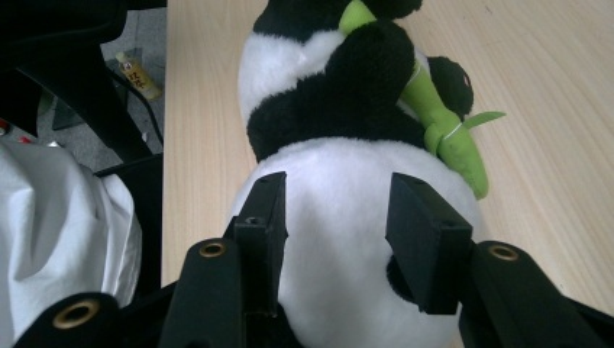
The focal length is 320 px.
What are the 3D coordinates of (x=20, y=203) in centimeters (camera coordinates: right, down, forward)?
(-26.4, 2.8, 28.9)

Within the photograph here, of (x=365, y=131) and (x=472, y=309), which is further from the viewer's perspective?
(x=365, y=131)

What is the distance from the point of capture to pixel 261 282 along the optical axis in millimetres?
73

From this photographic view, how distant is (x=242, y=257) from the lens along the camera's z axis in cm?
7.1

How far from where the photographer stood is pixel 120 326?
0.181 feet

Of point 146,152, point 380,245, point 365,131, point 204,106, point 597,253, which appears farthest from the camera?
point 146,152

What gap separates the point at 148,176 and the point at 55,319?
401 millimetres

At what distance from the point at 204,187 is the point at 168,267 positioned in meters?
0.071

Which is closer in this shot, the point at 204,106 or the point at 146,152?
the point at 204,106

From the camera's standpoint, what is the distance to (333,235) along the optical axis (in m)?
0.140

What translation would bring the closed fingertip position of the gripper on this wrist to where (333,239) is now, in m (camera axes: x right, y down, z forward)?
(0.003, 0.023, 0.028)

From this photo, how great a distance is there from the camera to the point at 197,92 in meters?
0.326

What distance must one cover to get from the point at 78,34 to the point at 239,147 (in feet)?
0.738

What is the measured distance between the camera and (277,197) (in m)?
0.086

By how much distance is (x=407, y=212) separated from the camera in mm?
88

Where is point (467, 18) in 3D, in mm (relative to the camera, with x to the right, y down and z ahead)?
(163, -158, 317)

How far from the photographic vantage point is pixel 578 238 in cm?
21.6

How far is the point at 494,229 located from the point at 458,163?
0.094 meters

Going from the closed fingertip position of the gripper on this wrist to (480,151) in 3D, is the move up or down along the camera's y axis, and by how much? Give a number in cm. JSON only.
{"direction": "up", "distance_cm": 2.5}

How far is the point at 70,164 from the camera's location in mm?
360

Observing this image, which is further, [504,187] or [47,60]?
[47,60]

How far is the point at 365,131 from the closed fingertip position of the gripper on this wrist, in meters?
0.066

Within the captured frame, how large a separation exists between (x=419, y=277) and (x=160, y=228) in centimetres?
36.2

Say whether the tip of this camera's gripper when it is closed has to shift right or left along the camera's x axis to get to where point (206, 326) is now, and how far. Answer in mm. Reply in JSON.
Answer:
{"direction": "left", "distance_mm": 24}

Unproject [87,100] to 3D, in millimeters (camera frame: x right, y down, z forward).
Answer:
(-306, -102, 437)

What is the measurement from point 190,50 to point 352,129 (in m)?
0.269

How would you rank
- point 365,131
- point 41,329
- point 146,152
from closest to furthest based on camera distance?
point 41,329, point 365,131, point 146,152
